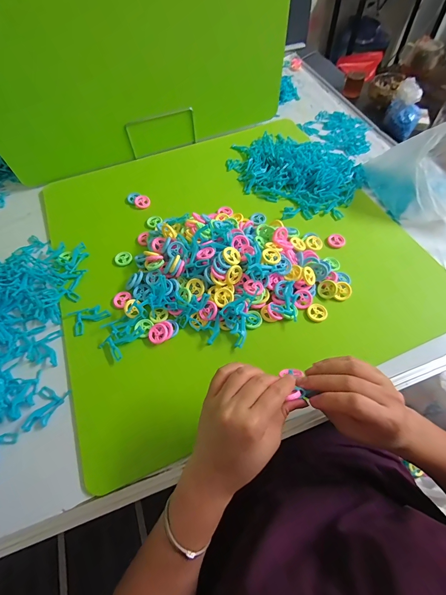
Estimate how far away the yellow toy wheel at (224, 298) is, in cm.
43.1
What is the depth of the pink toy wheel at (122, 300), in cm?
46.0
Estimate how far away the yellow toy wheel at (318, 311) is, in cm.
43.8
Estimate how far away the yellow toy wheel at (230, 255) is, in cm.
43.5
